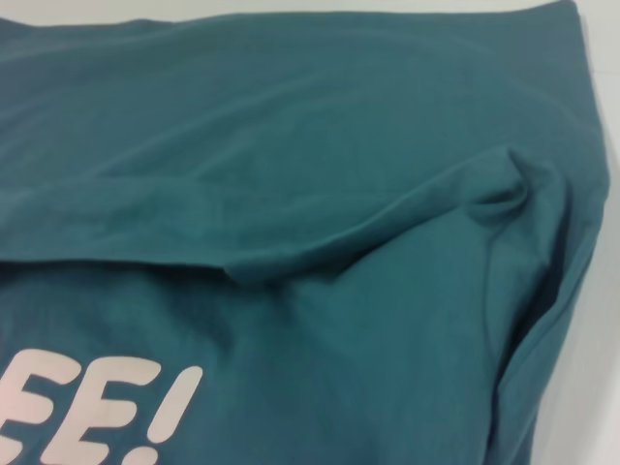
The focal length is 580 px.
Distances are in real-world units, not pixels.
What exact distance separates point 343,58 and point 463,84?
0.291 feet

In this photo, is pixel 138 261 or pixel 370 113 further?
pixel 370 113

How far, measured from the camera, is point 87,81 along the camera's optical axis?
1.425ft

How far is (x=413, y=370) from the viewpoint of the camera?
256mm

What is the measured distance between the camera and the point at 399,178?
34.5cm

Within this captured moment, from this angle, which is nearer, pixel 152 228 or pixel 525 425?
pixel 525 425

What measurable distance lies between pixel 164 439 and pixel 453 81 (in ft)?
0.937

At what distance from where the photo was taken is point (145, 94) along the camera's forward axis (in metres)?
0.421

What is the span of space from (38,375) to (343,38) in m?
0.308

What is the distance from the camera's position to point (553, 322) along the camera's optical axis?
261mm

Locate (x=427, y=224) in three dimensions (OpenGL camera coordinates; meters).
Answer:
(0.058, 0.005, -0.305)

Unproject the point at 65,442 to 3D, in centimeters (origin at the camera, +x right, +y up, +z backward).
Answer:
(-10.7, -8.9, -25.4)

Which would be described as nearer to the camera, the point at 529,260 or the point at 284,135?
the point at 529,260

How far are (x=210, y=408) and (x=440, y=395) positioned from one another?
97 millimetres

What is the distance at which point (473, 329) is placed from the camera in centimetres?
26.0

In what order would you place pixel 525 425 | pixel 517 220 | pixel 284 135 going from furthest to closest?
pixel 284 135
pixel 517 220
pixel 525 425

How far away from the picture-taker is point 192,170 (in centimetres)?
36.2

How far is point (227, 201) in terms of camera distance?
0.336m

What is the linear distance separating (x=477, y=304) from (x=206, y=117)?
220 millimetres

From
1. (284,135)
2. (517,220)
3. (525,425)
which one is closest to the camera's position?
(525,425)

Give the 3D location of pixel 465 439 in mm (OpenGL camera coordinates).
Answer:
(59, -81, -232)

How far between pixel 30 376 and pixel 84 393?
2.9cm

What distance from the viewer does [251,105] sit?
1.308 feet
